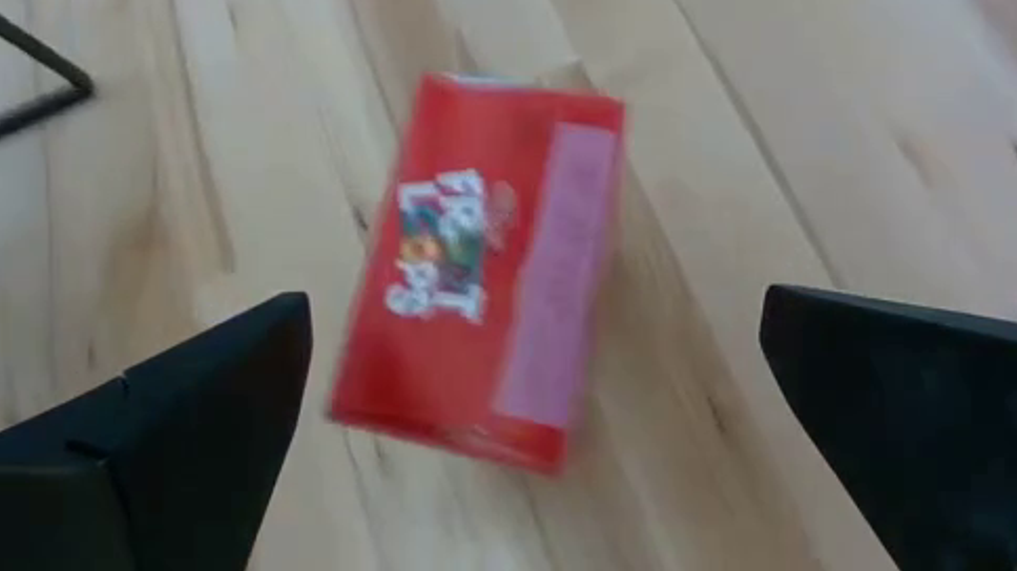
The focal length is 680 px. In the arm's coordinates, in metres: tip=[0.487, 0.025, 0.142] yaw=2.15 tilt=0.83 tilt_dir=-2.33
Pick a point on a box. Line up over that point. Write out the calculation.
Box: pixel (482, 292)
Spot straight below the gripper: (547, 339)
Error right in the picture ≈ -0.012 m
Error up in the picture ≈ 0.009 m
Picture right, in the arm's axes = (cos(yaw), sin(yaw)) = (cos(2.15), sin(2.15)) = (-0.547, 0.837)
Picture up, in the arm's axes = (-sin(yaw), cos(yaw)) = (-0.837, -0.547)
Move = error right × picture right + error up × picture up = -0.012 × (-0.547, 0.837) + 0.009 × (-0.837, -0.547) = (-0.001, -0.015) m
New position = tip + move = (0.487, 0.025) + (-0.001, -0.015) = (0.486, 0.010) m
Distance to move = √((-0.001)² + (-0.015)²) = 0.015 m
Lined up before moving (within 0.02 m)? 0.015 < 0.02, so yes
